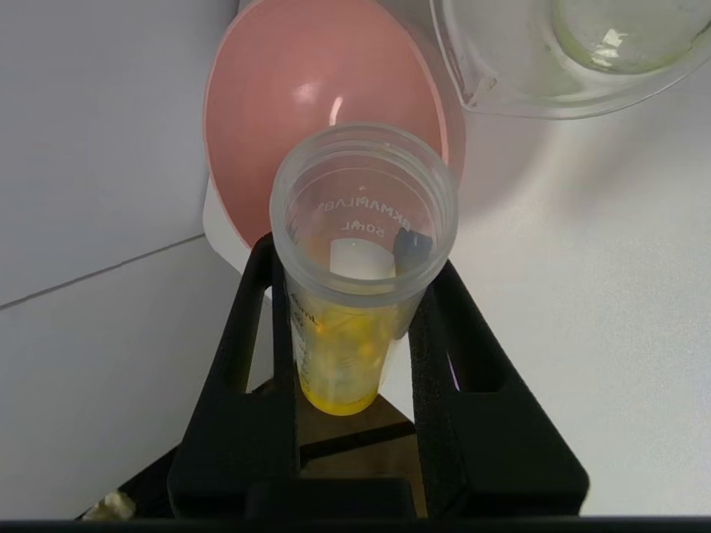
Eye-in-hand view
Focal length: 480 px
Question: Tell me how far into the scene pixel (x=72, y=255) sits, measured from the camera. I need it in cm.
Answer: Approx. 32.0 cm

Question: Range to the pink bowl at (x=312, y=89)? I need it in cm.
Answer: Approx. 27.5 cm

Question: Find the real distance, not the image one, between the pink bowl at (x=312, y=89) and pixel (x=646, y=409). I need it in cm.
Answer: Approx. 24.9 cm

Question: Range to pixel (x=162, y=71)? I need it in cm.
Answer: Approx. 29.6 cm

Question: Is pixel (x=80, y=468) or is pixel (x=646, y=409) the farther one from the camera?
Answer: Pixel (x=80, y=468)

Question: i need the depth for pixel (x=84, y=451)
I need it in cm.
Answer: Approx. 48.4 cm

